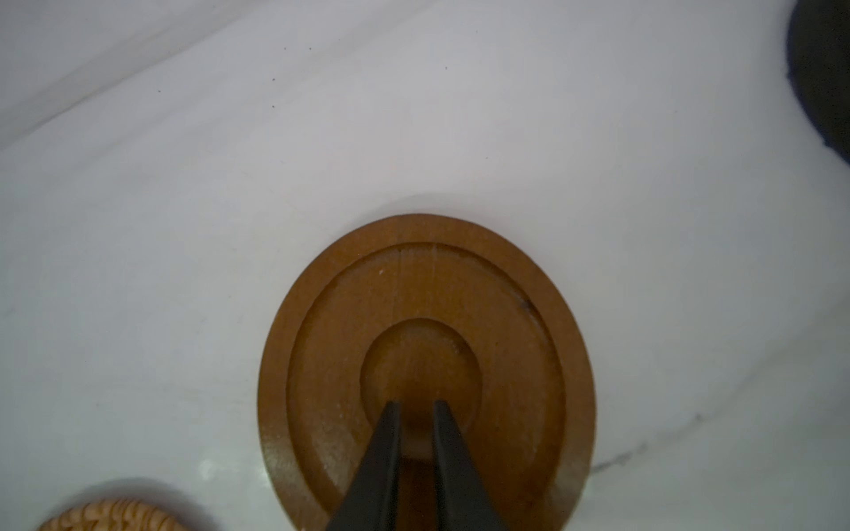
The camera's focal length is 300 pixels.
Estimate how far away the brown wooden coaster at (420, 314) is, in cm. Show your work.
Physical size: about 10.7 cm
Opposite edges: (260, 372), (591, 372)
Size in the image = 591 - 260 = 331 px
Distance from the camera = focal length * physical size / size in the image = 300 * 10.7 / 331 = 9.7 cm
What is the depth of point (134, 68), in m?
0.143
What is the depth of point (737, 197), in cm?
10.6
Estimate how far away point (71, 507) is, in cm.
10.8
